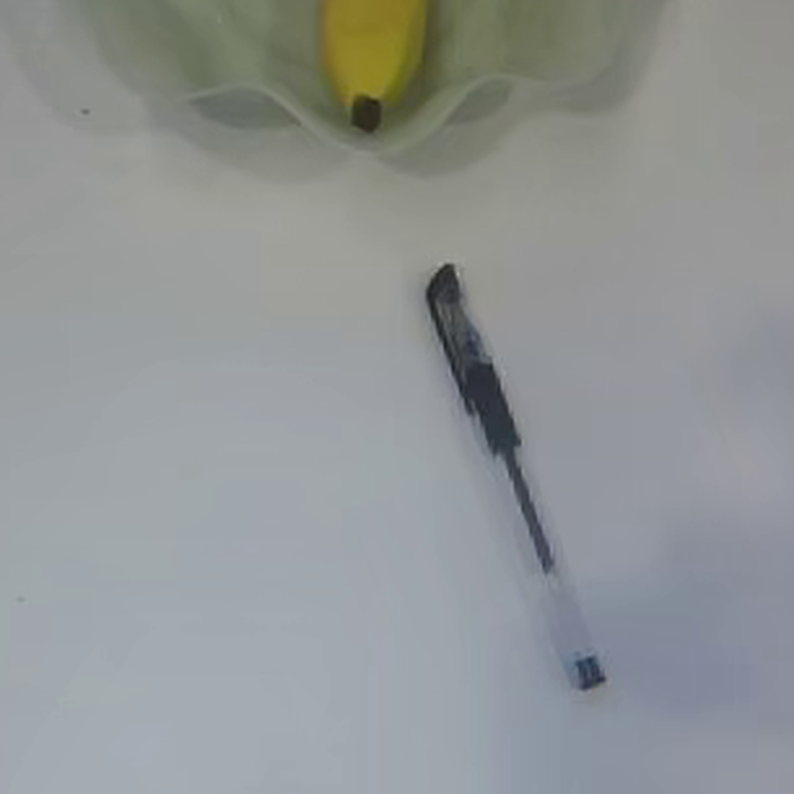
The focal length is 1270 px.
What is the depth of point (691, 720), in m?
0.406
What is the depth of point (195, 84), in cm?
44.2
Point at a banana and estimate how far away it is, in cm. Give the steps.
Position in the image: (367, 73)
Edge pixels: (323, 57), (421, 57)
Size in pixels = 421 - 323 = 98 px
Actual size ≈ 3.2 cm
Distance from the camera = focal length · actual size / size in pixels = 1270 · 3.2 / 98 = 41.5 cm
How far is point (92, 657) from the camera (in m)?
0.389
